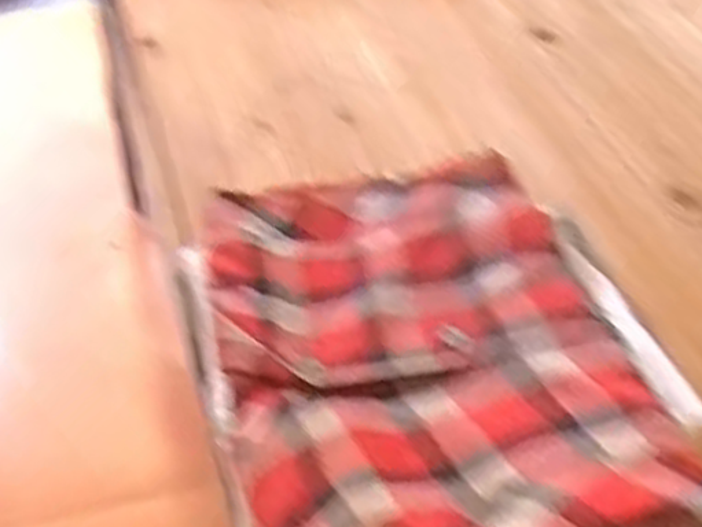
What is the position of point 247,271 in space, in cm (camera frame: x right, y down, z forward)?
(-6.2, 0.4, 62.0)

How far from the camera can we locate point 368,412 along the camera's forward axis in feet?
1.825

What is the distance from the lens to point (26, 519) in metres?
1.075

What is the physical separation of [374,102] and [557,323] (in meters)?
0.352

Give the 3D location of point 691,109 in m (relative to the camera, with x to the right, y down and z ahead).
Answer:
(0.277, -0.129, 0.898)

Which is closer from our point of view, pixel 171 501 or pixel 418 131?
pixel 418 131

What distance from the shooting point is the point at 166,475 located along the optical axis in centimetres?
113.5

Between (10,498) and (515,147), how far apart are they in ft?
2.124

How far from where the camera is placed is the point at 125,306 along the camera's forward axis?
52.78 inches

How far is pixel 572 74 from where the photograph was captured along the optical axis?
92.5cm

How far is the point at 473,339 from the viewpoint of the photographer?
1.938 ft

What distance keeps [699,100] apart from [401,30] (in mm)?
259

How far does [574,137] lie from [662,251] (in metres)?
0.133

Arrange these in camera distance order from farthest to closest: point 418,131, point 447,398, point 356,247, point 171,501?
point 171,501
point 418,131
point 356,247
point 447,398

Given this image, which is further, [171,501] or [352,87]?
[171,501]

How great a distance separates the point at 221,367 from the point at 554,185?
0.348 meters

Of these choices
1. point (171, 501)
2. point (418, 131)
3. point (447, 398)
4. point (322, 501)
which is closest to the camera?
point (322, 501)

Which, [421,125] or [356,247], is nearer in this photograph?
[356,247]

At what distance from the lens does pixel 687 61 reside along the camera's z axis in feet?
3.088

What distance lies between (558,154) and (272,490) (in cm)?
44.3

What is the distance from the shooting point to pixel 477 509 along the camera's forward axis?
51.2cm

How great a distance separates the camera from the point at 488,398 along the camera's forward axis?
0.561m

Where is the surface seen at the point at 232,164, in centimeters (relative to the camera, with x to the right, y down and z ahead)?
(-9.8, -8.2, 85.4)
